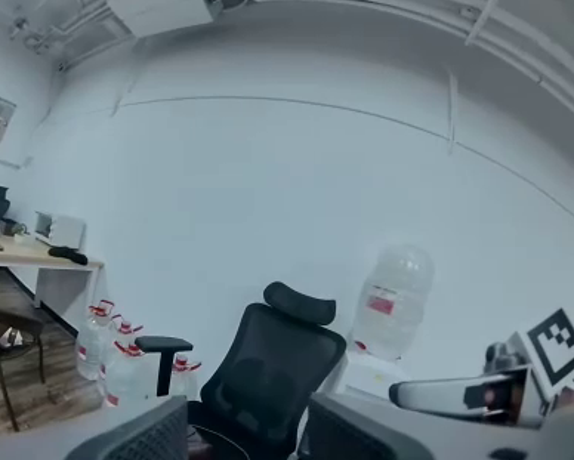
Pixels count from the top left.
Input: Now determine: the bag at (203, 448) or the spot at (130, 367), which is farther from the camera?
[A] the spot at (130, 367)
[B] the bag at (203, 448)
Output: [A]
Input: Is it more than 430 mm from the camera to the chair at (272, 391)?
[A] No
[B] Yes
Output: [B]
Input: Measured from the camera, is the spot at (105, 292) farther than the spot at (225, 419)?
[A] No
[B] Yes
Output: [B]
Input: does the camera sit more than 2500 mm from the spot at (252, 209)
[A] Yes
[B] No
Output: [B]
